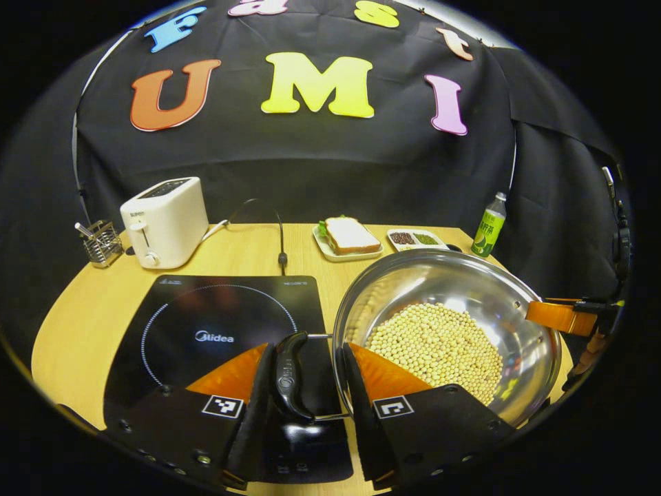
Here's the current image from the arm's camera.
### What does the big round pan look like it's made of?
Shiny metal, probably stainless steel

### What is the true 3D distance from the spot at (x=233, y=328) to the pot at pixel (x=447, y=331)?
10.3 in

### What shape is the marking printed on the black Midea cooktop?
The marking around the logo is a circle.

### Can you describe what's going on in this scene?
A gripper with orange fingers is at the black handle of a shiny pan full of pale round beans, next to a black cooktop on a light tabletop. Behind them are a white toaster, a sandwich on a plate, a small divided dish and a green bottle. Colorful letters hang on a black curtain in the background.

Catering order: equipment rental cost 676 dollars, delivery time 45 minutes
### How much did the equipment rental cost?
The equipment rental cost 676 dollars.

### is the spot at (x=370, y=193) more distant from the lens than the pot at pixel (x=447, y=331)
Yes

